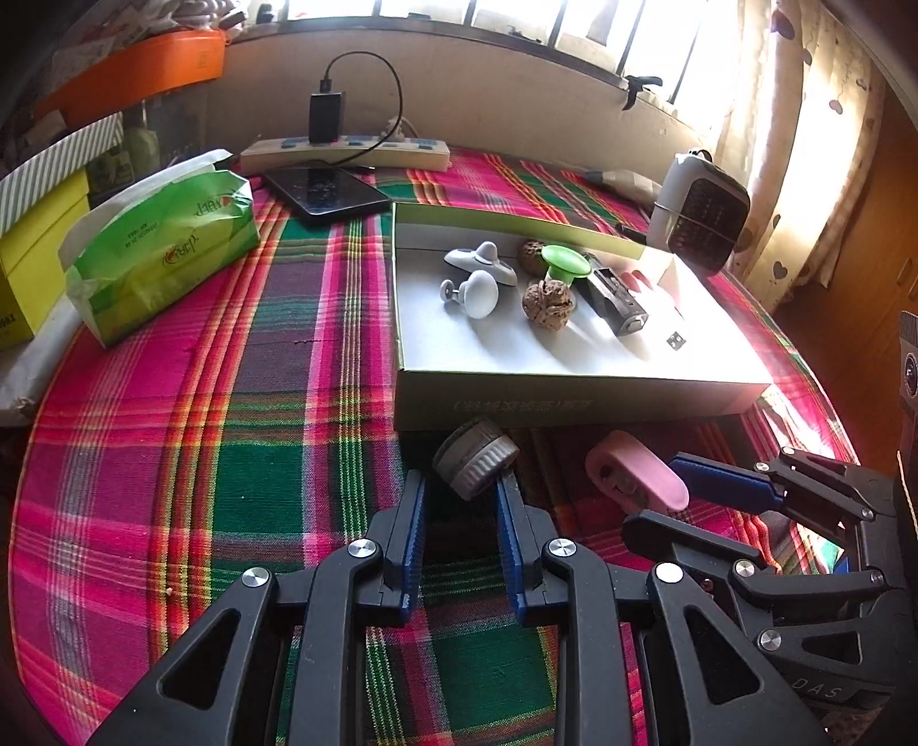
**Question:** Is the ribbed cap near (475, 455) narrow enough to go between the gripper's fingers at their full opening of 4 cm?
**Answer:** Yes.

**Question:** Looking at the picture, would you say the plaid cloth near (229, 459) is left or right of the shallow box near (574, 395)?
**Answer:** Left.

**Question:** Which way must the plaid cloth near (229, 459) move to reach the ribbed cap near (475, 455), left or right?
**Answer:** Right.

